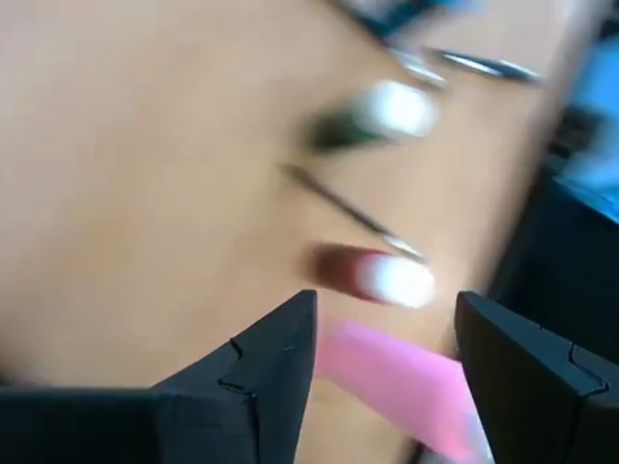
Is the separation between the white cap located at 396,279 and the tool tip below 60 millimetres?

No

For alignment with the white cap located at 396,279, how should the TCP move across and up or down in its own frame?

Right: 18 millimetres, down: 49 millimetres

